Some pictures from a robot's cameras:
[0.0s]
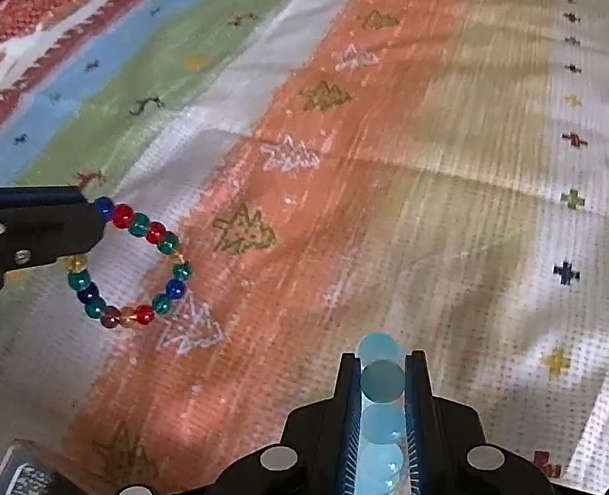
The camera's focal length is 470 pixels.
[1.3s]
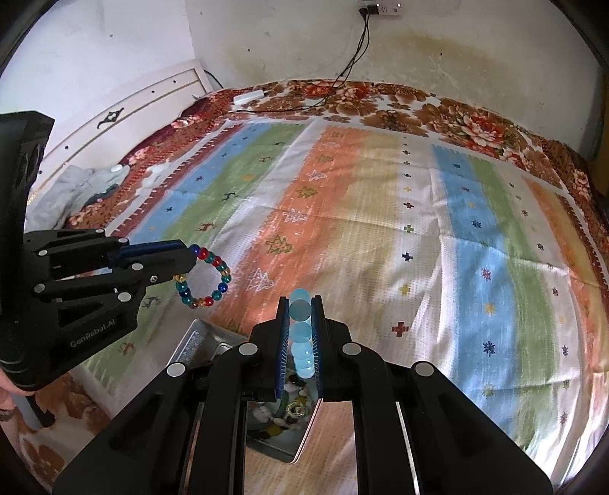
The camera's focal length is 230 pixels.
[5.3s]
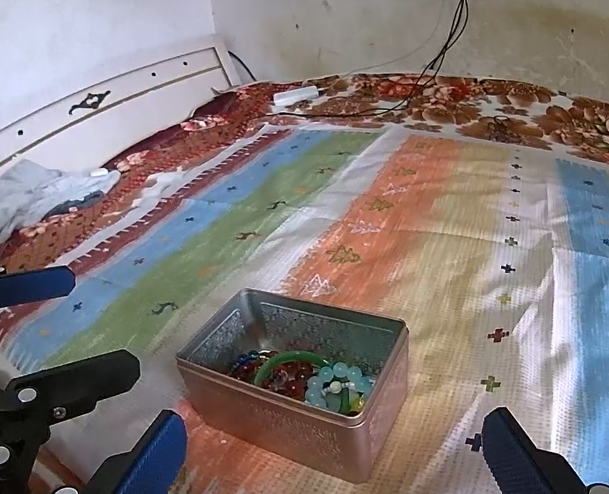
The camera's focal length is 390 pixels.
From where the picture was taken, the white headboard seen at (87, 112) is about 0.97 m away.
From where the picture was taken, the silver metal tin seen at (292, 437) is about 0.22 m away.
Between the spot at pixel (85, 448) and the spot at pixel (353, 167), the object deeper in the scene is the spot at pixel (353, 167).
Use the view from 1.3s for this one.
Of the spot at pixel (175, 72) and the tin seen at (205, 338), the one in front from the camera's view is the tin seen at (205, 338).
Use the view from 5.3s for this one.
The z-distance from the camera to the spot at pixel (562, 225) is 0.46 m.
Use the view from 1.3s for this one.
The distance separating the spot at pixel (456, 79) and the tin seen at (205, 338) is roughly 1.12 m.
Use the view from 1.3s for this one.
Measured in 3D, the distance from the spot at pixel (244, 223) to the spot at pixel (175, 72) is 1.10 m.
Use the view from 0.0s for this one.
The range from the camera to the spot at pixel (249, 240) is 0.28 m.
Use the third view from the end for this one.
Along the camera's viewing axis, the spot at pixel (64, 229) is 0.14 m out.
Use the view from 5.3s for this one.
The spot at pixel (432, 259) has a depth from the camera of 0.43 m.
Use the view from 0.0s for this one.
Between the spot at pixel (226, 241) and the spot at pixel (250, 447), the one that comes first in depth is the spot at pixel (250, 447).
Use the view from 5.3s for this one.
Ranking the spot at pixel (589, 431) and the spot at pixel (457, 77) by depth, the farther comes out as the spot at pixel (457, 77).
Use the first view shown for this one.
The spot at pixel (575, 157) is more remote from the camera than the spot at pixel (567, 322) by 0.07 m.
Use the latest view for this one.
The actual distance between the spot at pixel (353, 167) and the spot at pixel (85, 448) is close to 0.60 m.
